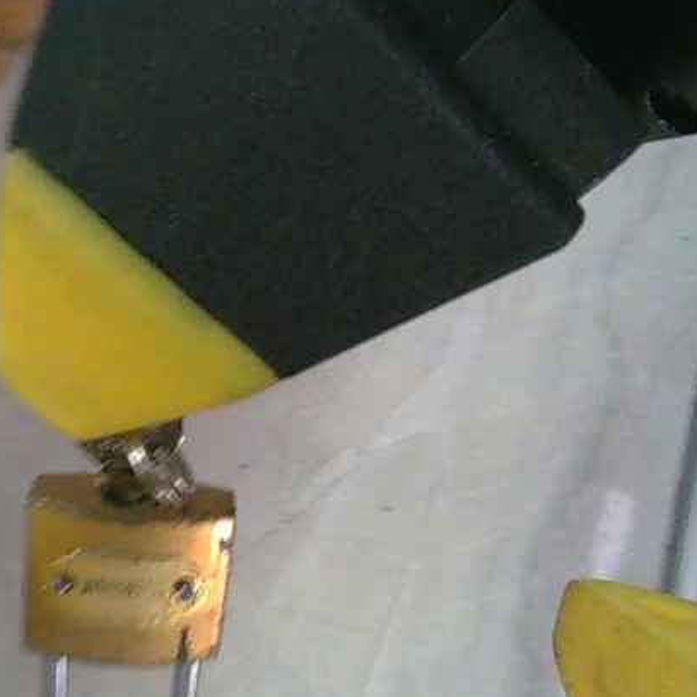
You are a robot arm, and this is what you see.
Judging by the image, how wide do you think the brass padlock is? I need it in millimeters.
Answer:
29 mm
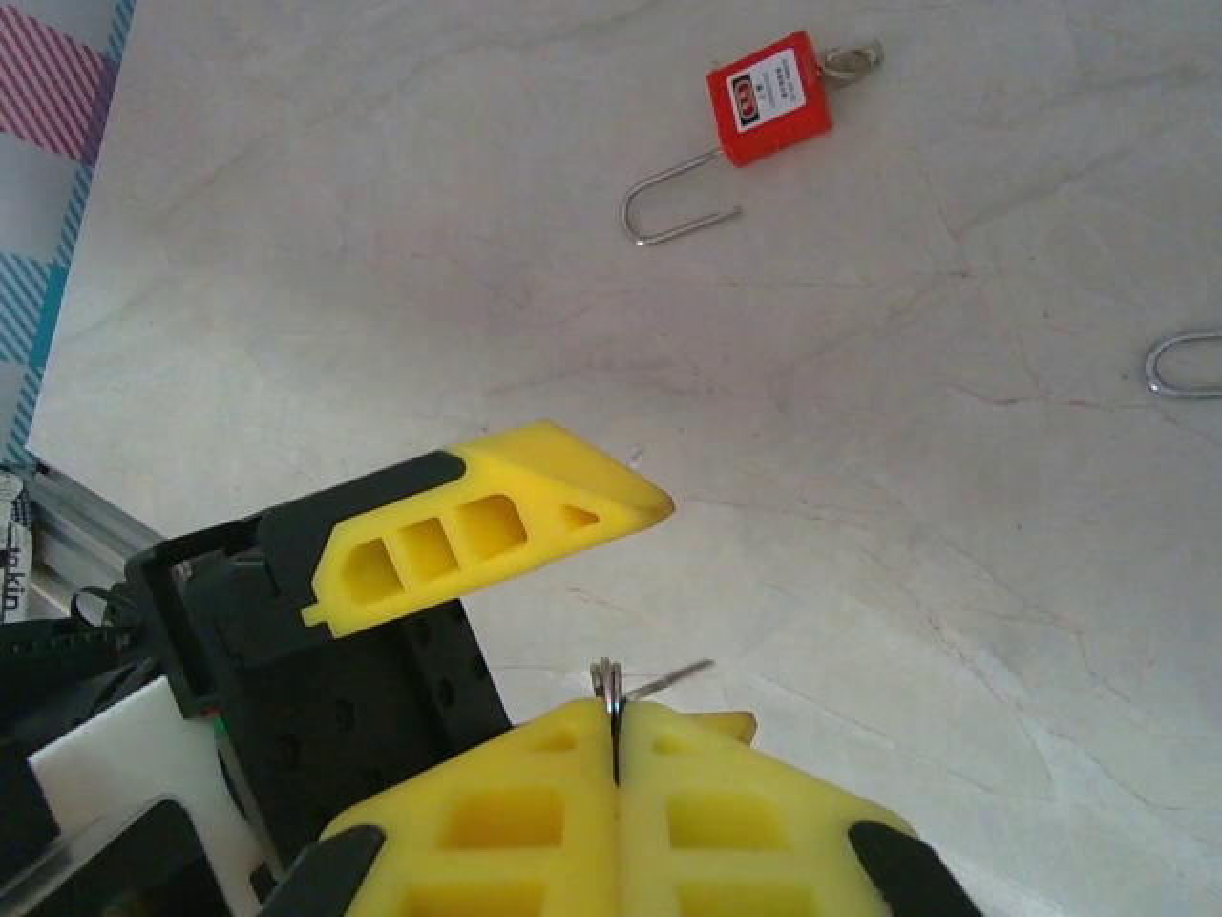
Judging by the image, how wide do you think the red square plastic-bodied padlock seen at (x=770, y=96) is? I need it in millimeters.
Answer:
45 mm
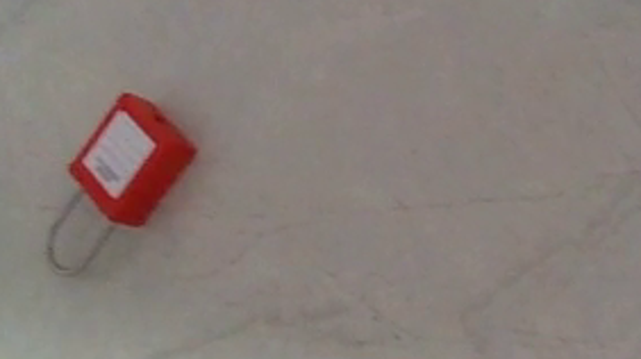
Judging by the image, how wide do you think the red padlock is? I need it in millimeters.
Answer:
43 mm
